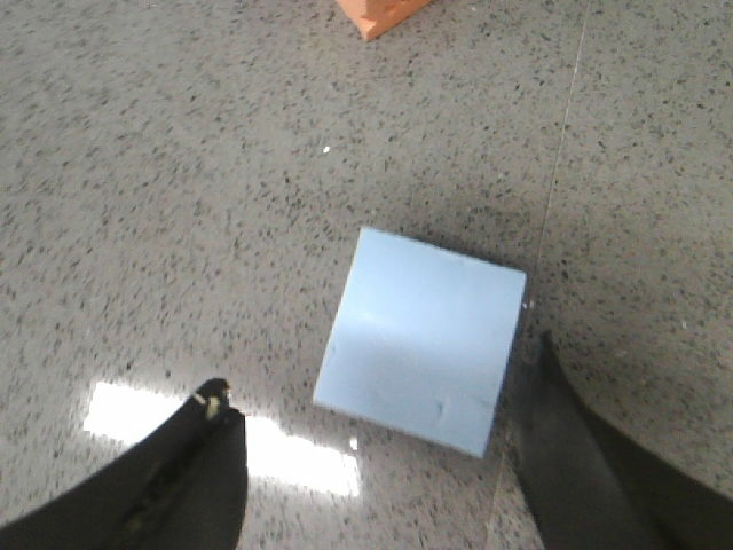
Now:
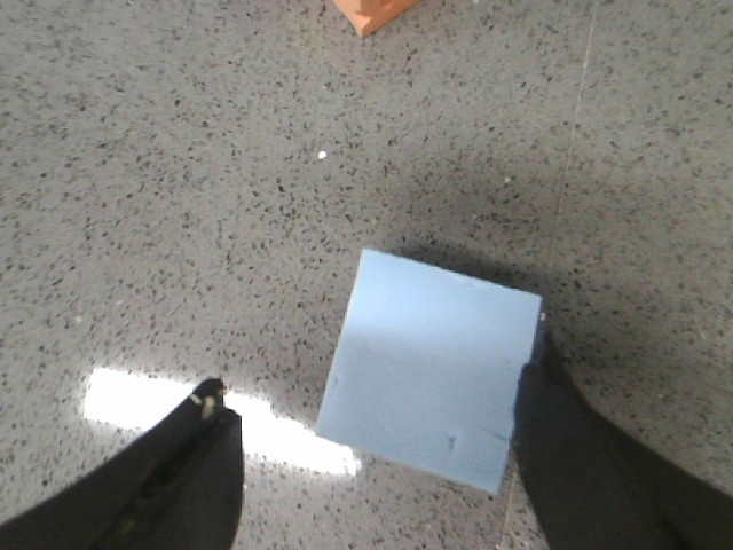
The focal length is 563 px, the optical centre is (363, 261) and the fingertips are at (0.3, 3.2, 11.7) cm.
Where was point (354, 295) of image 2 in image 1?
[352, 270]
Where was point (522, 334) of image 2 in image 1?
[508, 307]
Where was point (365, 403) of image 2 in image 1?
[361, 371]
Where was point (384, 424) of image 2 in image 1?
[377, 390]
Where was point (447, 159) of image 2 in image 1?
[444, 155]
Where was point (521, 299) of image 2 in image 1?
[508, 276]
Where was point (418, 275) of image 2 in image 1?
[413, 253]
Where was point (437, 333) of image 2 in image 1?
[429, 306]
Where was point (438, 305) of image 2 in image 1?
[430, 281]
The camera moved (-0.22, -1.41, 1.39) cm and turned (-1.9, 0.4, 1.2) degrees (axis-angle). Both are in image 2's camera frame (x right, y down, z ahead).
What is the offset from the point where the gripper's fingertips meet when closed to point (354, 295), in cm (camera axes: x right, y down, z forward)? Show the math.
In image 1: (352, 270)
Lens distortion: small
With the camera's turn undone = (352, 270) rotated by (1.9, -0.4, -1.2) degrees = (348, 252)
Shift in y = 252 - 295 = -43 px
Pixels from centre = 252 - 261 = -9 px
Depth = (focal length * move down - pixels from centre * move ahead) / shift = (563 * (-1.41) - (-9) * 1.39) / (-43) = (-793.83 - (-12.51)) / (-43) = -781.32 / (-43) = 18.2 cm
Right of the camera = (x - centre x) * depth / focal length = (354 - 363) * 18.2 / 563 = -0.3 cm
Down from the camera = (y - centre y) * depth / focal length = (295 - 261) * 18.2 / 563 = 1.1 cm
From the fingertips = (right, down, depth) - fingertips = (-0.3, 1.1, 18.2) - (0.3, 3.2, 11.7) = (-0.6, -2.1, 6.5) cm
Between the fingers? no
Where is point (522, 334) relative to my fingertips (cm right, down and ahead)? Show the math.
In image 1: (508, 307)
Lens distortion: small
With the camera's turn undone = (508, 307) rotated by (1.9, -0.4, -1.2) degrees = (504, 285)
Shift in y = 285 - 334 = -49 px
Pixels from centre = 285 - 261 = 24 px
Depth = (focal length * move down - pixels from centre * move ahead) / shift = (563 * (-1.41) - 24 * 1.39) / (-49) = (-793.83 - 33.36) / (-49) = -827.19 / (-49) = 16.9 cm
Right of the camera = (x - centre x) * depth / focal length = (522 - 363) * 16.9 / 563 = 4.8 cm
Down from the camera = (y - centre y) * depth / focal length = (334 - 261) * 16.9 / 563 = 2.2 cm
From the fingertips = (right, down, depth) - fingertips = (4.8, 2.2, 16.9) - (0.3, 3.2, 11.7) = (4.5, -1.0, 5.2) cm
Between the fingers? no
